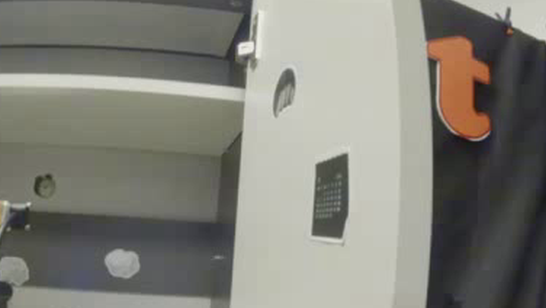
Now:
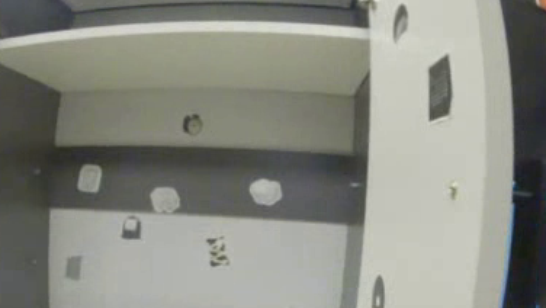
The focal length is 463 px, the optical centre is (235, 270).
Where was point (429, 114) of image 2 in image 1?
[323, 216]
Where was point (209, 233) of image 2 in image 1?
[62, 307]
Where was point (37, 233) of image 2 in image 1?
out of view
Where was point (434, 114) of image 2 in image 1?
[332, 219]
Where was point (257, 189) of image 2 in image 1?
[113, 260]
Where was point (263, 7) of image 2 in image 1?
[132, 54]
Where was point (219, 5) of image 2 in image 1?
[86, 48]
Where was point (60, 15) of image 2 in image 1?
out of view
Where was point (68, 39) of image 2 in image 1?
out of view
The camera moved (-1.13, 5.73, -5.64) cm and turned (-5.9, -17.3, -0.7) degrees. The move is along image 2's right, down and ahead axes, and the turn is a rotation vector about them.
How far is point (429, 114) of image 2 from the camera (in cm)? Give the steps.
Match in image 1: (323, 216)
Lens distortion: too large to triangulate
Depth ≈ 24.7 cm
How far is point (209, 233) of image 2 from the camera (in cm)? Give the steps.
Match in image 1: (62, 307)
Lens distortion: too large to triangulate
Depth ≈ 72.6 cm
